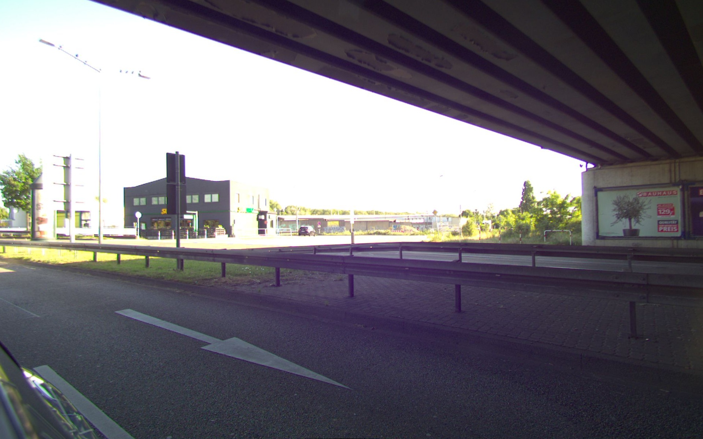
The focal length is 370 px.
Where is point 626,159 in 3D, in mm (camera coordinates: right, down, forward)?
(15875, -3240, 20698)

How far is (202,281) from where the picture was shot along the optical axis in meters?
8.62

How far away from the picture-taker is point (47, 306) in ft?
22.9

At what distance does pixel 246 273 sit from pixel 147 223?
49.1 metres

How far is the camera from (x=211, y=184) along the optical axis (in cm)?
4869

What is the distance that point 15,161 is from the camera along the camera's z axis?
43188mm

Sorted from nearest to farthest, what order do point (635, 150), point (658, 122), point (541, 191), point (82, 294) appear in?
point (82, 294) → point (658, 122) → point (635, 150) → point (541, 191)

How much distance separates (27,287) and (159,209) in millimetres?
46012

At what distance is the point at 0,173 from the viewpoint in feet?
138

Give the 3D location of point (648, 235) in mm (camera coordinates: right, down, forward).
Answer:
(16164, 889, 19527)

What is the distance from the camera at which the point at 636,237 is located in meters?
19.9

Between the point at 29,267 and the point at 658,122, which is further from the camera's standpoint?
the point at 29,267

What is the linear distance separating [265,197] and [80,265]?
44.4m

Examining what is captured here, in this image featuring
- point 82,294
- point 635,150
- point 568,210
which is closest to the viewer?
point 82,294

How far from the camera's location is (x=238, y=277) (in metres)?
9.41

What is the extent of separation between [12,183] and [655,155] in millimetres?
59559

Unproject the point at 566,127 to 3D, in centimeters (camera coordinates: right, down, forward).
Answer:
(836, -334, 1384)

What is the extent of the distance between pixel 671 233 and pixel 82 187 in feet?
107

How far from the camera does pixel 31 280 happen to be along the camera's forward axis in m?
10.7

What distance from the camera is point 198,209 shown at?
4918 centimetres

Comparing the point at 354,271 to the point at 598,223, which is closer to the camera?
the point at 354,271

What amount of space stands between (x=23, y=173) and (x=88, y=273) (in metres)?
43.2

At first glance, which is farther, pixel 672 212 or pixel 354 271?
pixel 672 212
